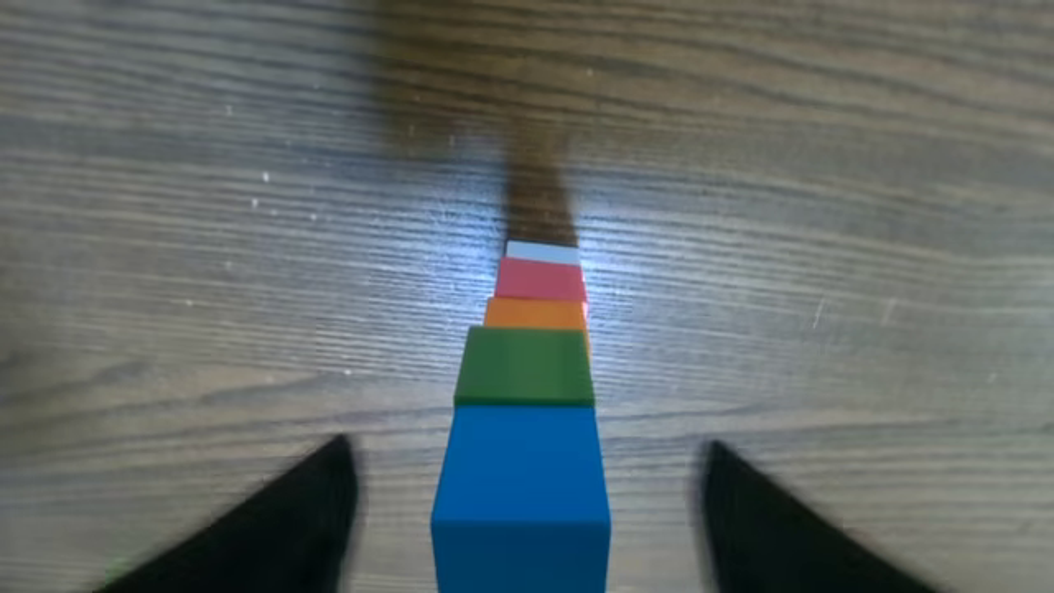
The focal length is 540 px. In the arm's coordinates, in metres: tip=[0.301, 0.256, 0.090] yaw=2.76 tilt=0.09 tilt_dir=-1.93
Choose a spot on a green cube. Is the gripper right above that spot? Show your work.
Green cube: pixel (524, 364)
Going straight down, the gripper lands at: (525, 467)
Offset right in the picture ≈ 0.000 m
Offset up in the picture ≈ 0.012 m
Picture right, in the arm's axes = (cos(yaw), sin(yaw)) = (cos(2.76), sin(2.76)) = (-0.928, 0.372)
Picture up, in the arm's axes = (-sin(yaw), cos(yaw)) = (-0.372, -0.928)
Move = offset right · picture right + offset up · picture up = 0.000 · (-0.928, 0.372) + 0.012 · (-0.372, -0.928) = (-0.004, -0.011) m
New position = tip + move = (0.301, 0.256) + (-0.004, -0.011) = (0.297, 0.245) m
Distance to move = √((-0.004)² + (-0.011)²) = 0.012 m
Lined up (within 0.02 m)? 0.012 < 0.02, so yes
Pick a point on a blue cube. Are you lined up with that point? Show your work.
Blue cube: pixel (503, 485)
Going straight down, the gripper lands at: (525, 467)
Offset right in the picture ≈ -0.004 m
Offset up in the picture ≈ 0.006 m (measured parallel to the ground, though from here the point appears below the landing spot)
Picture right, in the arm's axes = (cos(yaw), sin(yaw)) = (cos(2.76), sin(2.76)) = (-0.928, 0.372)
Picture up, in the arm's axes = (-sin(yaw), cos(yaw)) = (-0.372, -0.928)
Move = offset right · picture right + offset up · picture up = -0.004 · (-0.928, 0.372) + 0.006 · (-0.372, -0.928) = (0.001, -0.007) m
New position = tip + move = (0.301, 0.256) + (0.001, -0.007) = (0.302, 0.249) m
Distance to move = √(0.001² + (-0.007)²) = 0.007 m
Lined up (within 0.02 m)? 0.007 < 0.02, so yes
